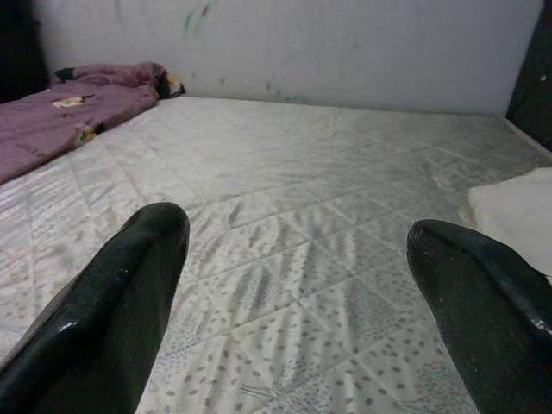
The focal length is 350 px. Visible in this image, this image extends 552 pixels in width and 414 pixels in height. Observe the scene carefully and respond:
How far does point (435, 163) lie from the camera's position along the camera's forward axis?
859 millimetres

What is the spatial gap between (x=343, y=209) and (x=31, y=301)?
50.5 centimetres

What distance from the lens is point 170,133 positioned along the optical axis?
102.6 centimetres

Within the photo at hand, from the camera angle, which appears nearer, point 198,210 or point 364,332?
point 364,332

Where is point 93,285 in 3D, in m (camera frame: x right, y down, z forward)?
(-0.032, 0.014, 0.061)

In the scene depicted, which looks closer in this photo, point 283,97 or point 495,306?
point 495,306

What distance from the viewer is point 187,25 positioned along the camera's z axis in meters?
1.311

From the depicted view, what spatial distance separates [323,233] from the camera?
1.937 ft

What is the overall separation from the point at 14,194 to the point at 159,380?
0.569 metres

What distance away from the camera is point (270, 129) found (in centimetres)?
105.9

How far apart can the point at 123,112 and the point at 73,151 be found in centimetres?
27.9

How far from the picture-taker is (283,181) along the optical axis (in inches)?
29.82

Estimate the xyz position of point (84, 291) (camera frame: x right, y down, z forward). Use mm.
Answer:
(-33, 15, 60)

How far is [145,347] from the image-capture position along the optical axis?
7.4cm

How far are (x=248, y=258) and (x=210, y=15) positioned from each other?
109.7cm

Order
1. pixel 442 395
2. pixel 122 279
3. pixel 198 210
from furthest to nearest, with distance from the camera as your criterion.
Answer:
1. pixel 198 210
2. pixel 442 395
3. pixel 122 279

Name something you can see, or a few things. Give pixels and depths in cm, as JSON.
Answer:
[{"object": "crumpled purple blanket", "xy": [69, 108], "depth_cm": 113.3}]

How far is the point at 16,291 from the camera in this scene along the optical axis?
46.7 centimetres
